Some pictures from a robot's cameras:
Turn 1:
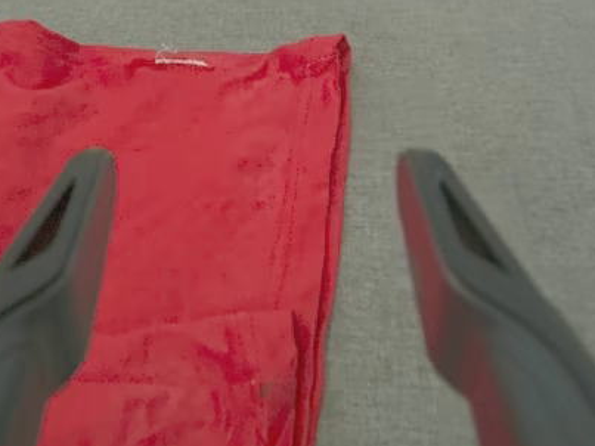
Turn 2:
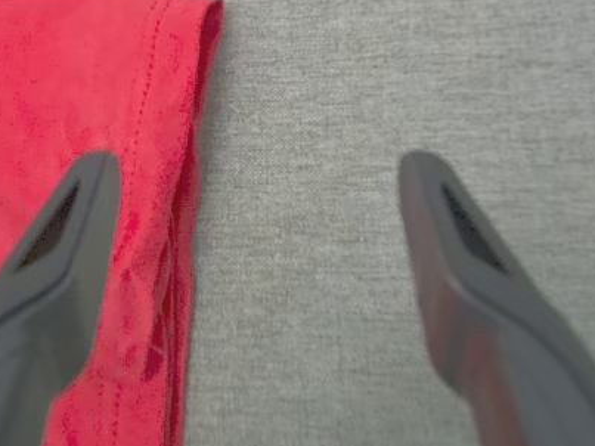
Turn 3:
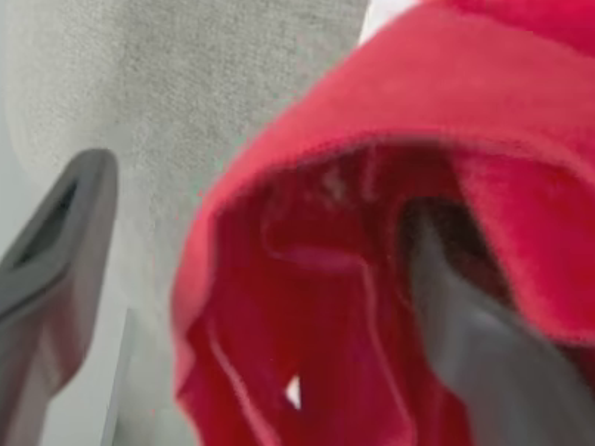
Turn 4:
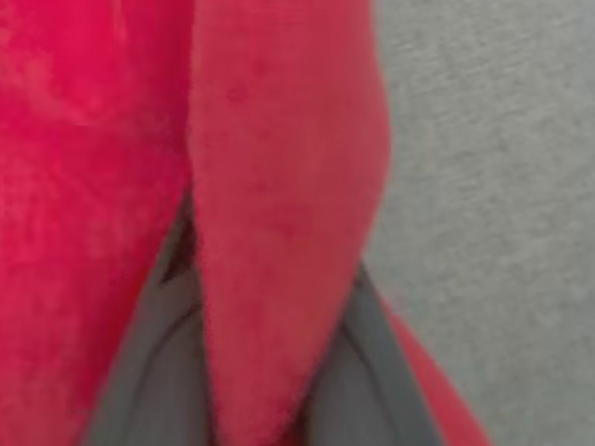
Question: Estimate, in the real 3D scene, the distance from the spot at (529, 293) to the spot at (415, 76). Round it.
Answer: About 6 cm.

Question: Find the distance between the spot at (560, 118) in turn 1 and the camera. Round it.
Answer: About 30 cm.

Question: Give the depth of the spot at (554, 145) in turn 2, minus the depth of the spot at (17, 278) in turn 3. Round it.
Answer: 11 cm.

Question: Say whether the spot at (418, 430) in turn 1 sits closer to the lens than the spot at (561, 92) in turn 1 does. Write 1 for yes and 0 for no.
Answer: 1

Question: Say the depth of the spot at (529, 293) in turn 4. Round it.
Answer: About 20 cm.

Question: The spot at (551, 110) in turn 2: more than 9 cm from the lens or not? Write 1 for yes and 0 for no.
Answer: 1

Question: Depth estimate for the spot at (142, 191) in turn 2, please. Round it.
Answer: About 18 cm.

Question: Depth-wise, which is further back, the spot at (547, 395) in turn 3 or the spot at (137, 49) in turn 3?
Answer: The spot at (137, 49) in turn 3.

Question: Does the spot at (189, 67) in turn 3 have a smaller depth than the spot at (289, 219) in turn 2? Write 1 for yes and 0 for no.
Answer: 0

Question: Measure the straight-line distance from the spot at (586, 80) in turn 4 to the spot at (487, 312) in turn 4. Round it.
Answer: About 7 cm.

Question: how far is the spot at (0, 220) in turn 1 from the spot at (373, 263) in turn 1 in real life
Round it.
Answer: About 14 cm.

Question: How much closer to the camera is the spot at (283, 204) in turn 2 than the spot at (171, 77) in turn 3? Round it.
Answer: 6 cm.

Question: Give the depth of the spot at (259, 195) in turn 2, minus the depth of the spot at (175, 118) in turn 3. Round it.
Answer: -6 cm.

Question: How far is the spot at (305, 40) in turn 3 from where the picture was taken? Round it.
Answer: About 19 cm.

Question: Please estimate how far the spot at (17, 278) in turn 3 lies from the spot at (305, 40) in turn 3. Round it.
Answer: About 13 cm.

